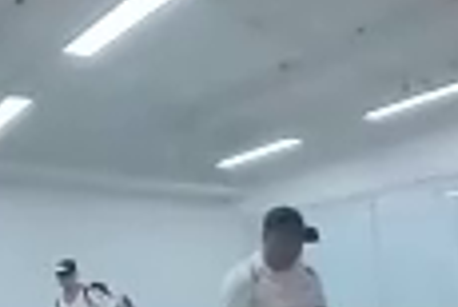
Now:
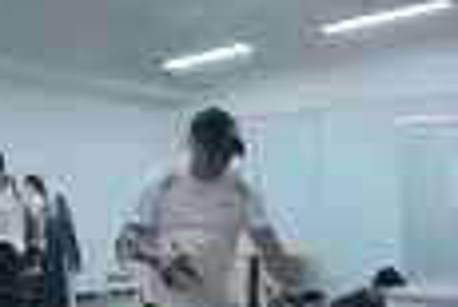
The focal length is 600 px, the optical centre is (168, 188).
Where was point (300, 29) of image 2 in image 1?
[346, 119]
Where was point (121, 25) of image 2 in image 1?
[173, 130]
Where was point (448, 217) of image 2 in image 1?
out of view
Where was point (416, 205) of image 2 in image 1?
out of view
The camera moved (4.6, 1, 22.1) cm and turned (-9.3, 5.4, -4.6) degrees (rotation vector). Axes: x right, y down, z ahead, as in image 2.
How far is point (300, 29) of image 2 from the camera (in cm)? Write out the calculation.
In image 1: (346, 119)
Lens distortion: small
With the camera's turn undone = (346, 119) rotated by (9.3, -5.4, 4.6) degrees = (299, 33)
Disparity in y = 33 − 29 = 4 px, too small to triangulate
Depth by eye ≈ 623.4 cm
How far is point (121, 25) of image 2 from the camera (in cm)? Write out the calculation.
In image 1: (173, 130)
Lens distortion: small
With the camera's turn undone = (173, 130) rotated by (9.3, -5.4, 4.6) degrees = (124, 27)
Disparity in x = 124 − 121 = 3 px, too small to triangulate
Depth by eye ≈ 663.2 cm
